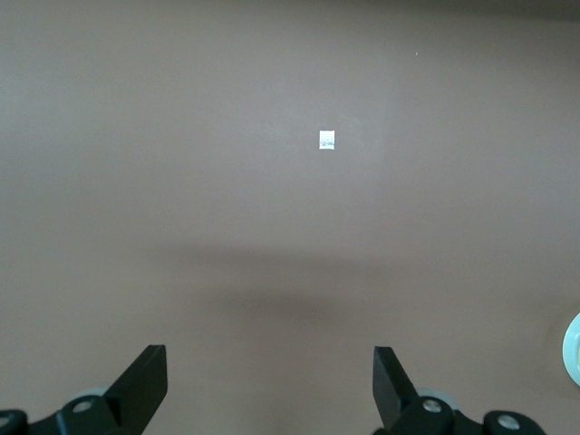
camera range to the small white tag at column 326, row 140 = 567 mm
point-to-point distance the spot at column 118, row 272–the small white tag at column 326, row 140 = 419 mm
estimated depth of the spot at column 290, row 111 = 562 mm
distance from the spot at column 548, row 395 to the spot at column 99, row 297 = 810 mm
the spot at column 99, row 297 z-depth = 608 mm
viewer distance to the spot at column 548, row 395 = 617 mm
